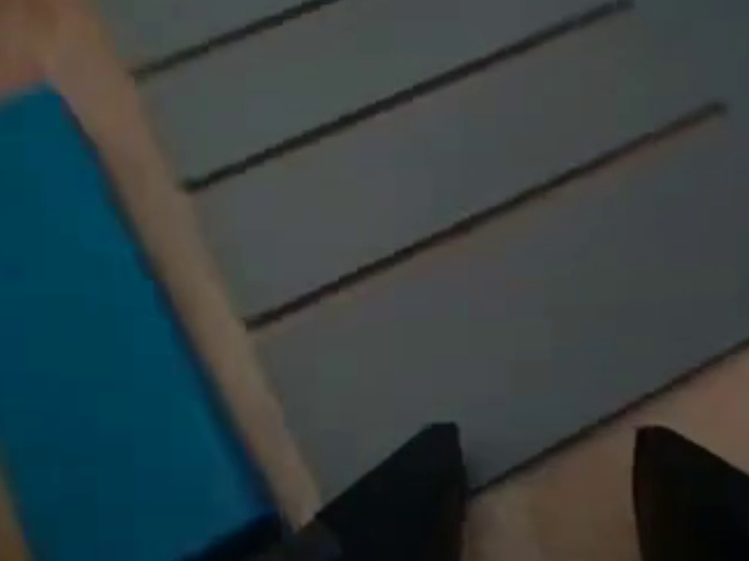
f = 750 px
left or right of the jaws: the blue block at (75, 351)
left
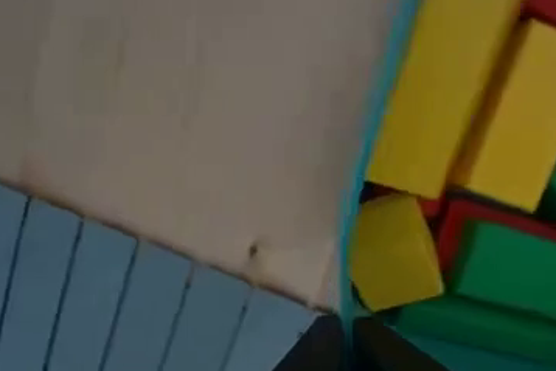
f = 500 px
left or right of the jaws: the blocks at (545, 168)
right
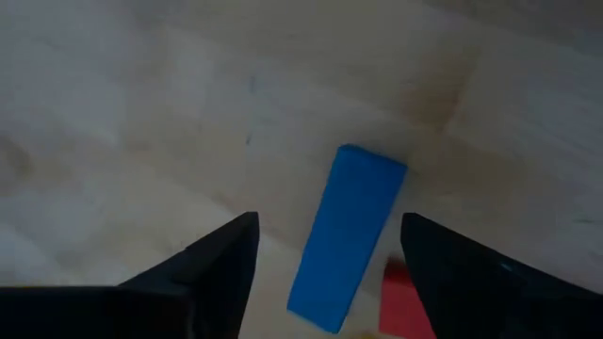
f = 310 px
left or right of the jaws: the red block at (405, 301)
right
